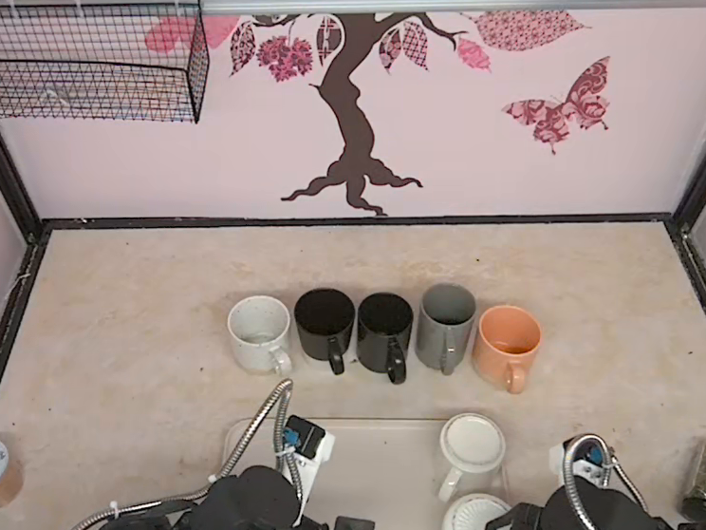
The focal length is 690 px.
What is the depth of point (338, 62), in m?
1.053
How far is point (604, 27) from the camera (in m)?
1.025
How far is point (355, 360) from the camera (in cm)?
105.2
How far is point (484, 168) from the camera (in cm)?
122.1
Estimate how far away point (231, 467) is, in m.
0.529
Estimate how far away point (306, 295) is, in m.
1.003
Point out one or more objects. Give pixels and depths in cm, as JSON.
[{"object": "black wire basket", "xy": [48, 47], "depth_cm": 97.4}]
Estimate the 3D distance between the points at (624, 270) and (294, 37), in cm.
67.3
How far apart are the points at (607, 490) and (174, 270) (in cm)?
82.5
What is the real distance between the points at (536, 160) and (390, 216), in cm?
27.3
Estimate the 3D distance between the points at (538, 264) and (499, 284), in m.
0.088
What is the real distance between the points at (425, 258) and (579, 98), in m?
0.361
